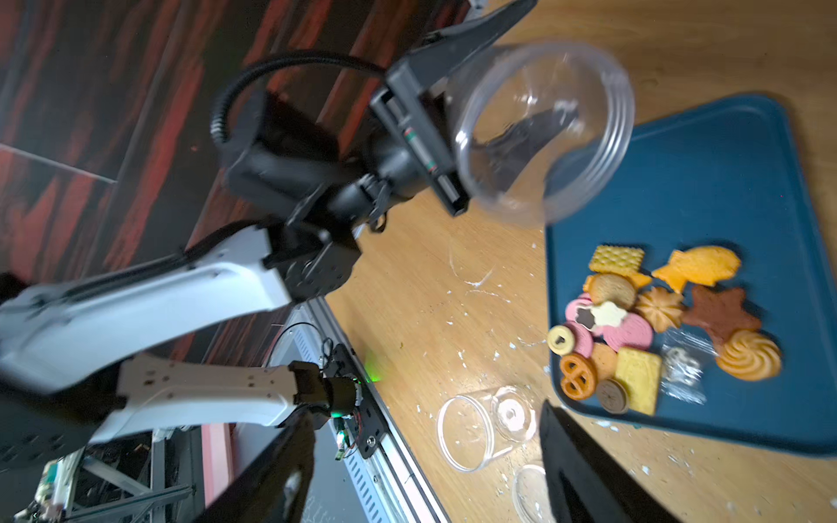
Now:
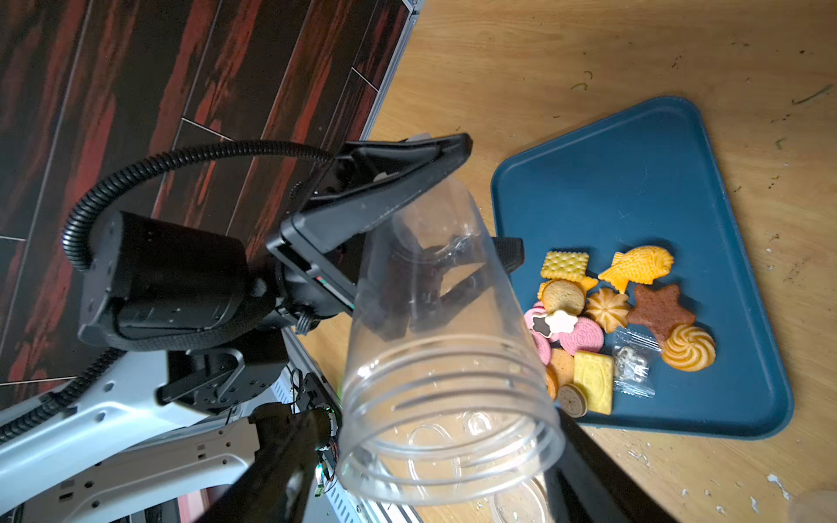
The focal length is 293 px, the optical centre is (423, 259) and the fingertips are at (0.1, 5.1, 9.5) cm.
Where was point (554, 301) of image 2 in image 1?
[602, 293]
